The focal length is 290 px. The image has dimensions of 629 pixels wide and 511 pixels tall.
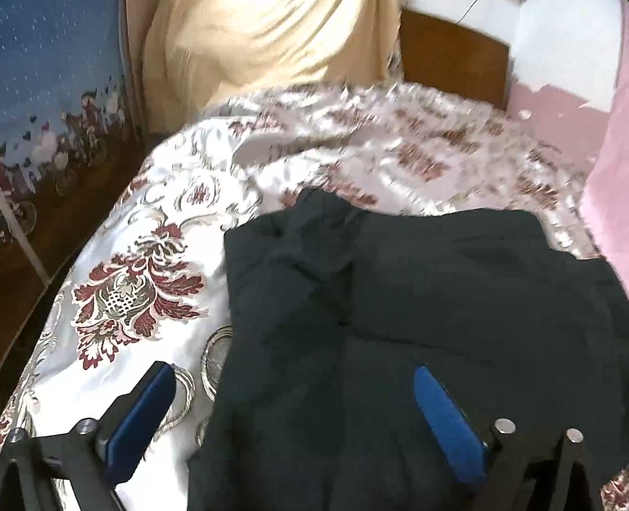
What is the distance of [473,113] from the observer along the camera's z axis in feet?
3.814

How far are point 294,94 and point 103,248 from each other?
731 mm

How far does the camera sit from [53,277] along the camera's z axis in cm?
61.2

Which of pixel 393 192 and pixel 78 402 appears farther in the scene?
pixel 393 192

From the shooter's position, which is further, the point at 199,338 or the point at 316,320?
the point at 199,338

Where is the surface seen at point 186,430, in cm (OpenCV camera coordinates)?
(-8.7, 11.9, 15.9)

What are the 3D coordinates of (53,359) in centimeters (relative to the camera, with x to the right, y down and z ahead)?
(-24.3, 9.1, 17.6)

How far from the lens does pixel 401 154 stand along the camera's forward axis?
60.8 cm

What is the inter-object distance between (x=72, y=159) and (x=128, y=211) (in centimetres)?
56.8

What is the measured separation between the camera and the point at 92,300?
228 mm

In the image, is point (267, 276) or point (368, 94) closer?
point (267, 276)

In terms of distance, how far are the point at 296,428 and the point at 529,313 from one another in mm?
166

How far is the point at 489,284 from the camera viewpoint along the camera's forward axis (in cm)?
17.3

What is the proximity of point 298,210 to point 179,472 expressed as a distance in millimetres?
221

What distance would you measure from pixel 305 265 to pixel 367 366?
3.01 inches

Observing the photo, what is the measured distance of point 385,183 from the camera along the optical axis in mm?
499

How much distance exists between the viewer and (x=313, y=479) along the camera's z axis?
0.119 metres

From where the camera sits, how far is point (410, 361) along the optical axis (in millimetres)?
158

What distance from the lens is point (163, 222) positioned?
13.16 inches

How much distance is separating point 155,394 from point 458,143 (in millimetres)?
935

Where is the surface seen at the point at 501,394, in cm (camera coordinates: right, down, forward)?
(11.2, 7.8, 13.1)

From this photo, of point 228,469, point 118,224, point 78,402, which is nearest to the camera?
point 228,469

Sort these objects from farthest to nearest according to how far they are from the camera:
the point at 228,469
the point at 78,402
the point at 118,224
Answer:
the point at 118,224, the point at 78,402, the point at 228,469
